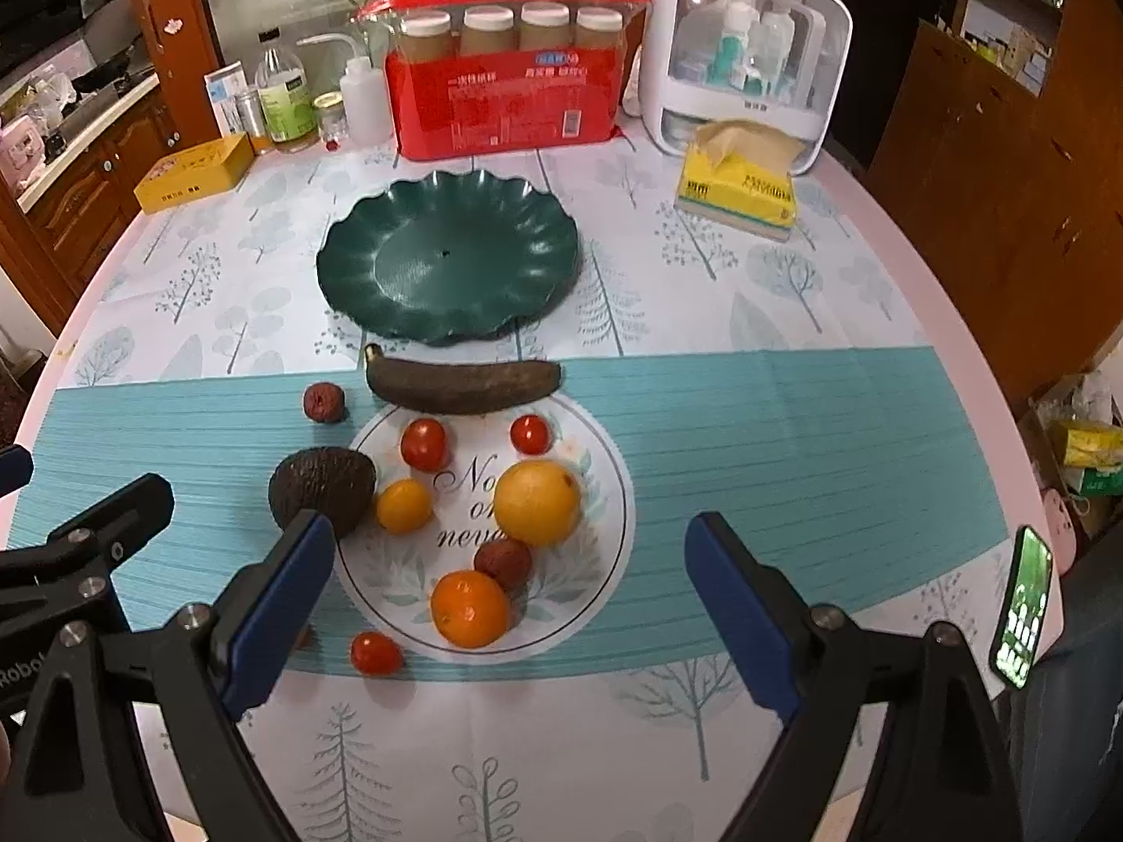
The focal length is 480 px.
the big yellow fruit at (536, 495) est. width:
49 mm
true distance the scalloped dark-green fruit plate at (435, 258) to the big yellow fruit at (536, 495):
261 mm
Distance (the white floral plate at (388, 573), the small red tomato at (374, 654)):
58 mm
